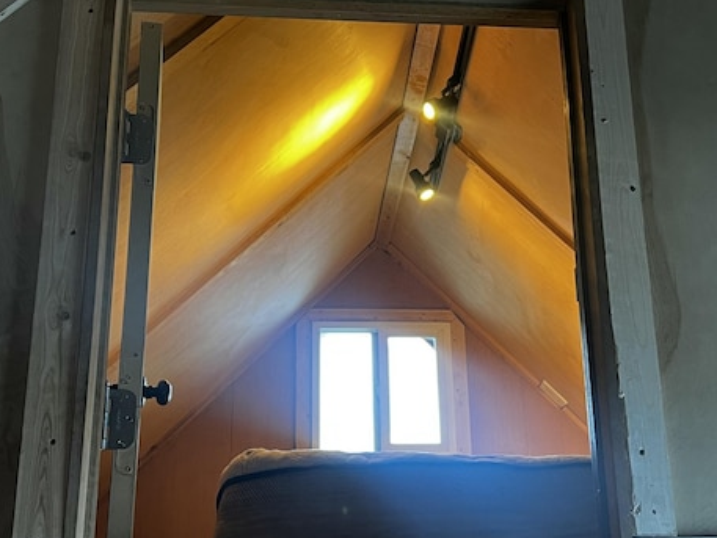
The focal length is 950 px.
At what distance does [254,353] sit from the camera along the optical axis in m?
4.90

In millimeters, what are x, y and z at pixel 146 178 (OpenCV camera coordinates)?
(-366, -157, 1665)

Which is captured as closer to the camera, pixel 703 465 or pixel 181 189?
pixel 703 465

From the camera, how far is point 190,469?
466 cm

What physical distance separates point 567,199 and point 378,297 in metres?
2.23

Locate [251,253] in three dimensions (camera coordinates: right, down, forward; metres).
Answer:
(-0.41, -0.06, 3.67)

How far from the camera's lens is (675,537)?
4.47 feet

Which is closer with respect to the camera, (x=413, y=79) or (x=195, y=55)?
(x=195, y=55)

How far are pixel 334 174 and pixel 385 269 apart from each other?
142 centimetres

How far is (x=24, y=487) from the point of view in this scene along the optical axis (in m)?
1.35

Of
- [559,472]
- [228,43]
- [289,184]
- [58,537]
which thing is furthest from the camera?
[289,184]

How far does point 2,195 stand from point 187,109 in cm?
94

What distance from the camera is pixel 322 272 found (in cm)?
477

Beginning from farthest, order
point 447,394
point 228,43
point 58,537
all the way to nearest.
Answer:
point 447,394, point 228,43, point 58,537

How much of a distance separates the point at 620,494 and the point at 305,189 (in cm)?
250

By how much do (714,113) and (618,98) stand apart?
0.18m

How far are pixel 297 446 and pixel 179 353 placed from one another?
120 cm

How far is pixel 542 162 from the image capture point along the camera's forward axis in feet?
9.83

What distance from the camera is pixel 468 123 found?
3.38 m

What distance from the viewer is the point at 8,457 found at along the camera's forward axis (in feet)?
4.54

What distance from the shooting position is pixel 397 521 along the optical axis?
5.98 feet

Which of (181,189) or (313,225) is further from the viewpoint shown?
(313,225)

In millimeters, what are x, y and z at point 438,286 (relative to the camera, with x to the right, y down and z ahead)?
(432, 93, 5109)
